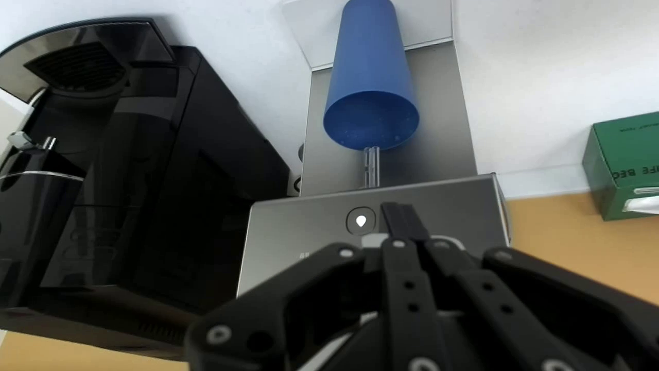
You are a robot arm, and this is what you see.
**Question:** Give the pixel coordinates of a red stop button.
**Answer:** I can't spot any red stop button.

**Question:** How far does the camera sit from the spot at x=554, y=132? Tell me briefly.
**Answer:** The distance from the camera to the spot at x=554, y=132 is 60.3 centimeters.

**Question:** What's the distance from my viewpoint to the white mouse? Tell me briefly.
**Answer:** I don't see any white mouse in this image.

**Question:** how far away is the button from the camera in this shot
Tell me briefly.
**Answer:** The button has a depth from the camera of 26.1 centimeters.

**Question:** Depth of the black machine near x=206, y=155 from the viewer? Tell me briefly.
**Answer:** From where the picture was taken, the black machine near x=206, y=155 is about 48.2 centimeters away.

